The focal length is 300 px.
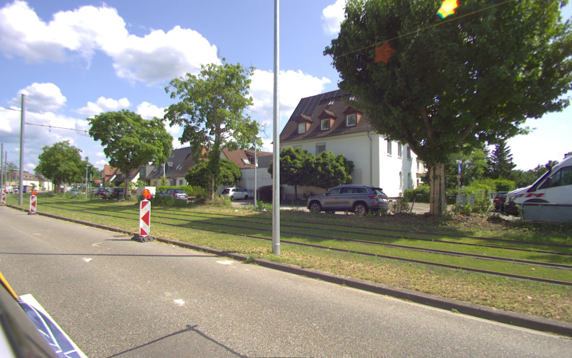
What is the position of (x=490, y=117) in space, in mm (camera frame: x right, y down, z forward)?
(8003, -2245, 11403)

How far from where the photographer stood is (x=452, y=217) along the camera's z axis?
12.7m

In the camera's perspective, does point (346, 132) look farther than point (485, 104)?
Yes

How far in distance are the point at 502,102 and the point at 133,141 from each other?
33254 millimetres

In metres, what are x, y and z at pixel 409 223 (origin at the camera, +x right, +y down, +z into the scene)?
(5.66, 1.96, 13.12)

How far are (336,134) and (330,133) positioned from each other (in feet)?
2.82

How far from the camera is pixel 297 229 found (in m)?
13.7

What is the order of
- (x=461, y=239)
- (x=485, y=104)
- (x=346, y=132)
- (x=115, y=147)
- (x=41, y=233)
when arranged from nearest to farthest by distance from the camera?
(x=461, y=239) → (x=485, y=104) → (x=41, y=233) → (x=346, y=132) → (x=115, y=147)

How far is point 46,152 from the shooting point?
5937cm

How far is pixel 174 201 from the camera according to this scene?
27.6 meters

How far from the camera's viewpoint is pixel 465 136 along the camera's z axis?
12.2 m

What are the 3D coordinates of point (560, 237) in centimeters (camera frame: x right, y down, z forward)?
(869, 180, 925)

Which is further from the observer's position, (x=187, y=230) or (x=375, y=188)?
(x=375, y=188)

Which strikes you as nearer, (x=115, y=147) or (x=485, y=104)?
(x=485, y=104)

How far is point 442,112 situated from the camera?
11764 millimetres

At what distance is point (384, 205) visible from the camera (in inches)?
596

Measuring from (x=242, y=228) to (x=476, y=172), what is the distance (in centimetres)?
4075

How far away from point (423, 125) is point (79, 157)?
68.7 metres

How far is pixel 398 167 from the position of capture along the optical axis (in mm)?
29784

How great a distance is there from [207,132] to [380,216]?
1998 cm

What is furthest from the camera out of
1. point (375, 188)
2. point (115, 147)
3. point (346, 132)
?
point (115, 147)

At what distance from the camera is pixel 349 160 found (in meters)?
28.2

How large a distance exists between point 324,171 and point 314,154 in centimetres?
550
